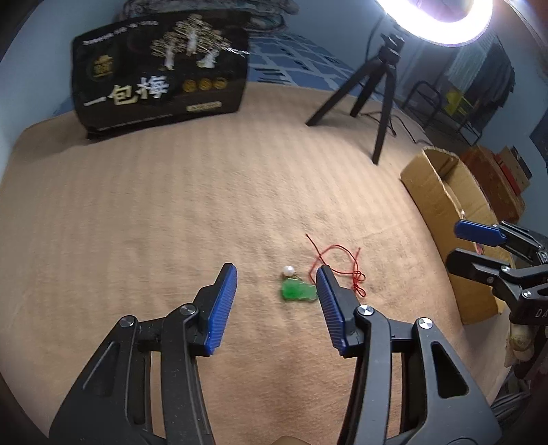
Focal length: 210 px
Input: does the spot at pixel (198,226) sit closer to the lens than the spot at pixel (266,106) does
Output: yes
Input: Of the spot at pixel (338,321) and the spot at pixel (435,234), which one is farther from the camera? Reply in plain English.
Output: That would be the spot at pixel (435,234).
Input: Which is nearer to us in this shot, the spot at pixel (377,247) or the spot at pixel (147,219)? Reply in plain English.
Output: The spot at pixel (147,219) is nearer the lens.
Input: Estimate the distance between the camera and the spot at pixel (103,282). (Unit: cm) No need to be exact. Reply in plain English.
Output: Maybe 13 cm.
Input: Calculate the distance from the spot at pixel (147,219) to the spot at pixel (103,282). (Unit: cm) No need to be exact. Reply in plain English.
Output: Close to 7 cm.
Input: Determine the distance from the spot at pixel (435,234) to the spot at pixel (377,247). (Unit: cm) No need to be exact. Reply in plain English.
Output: Somewhere around 11 cm.
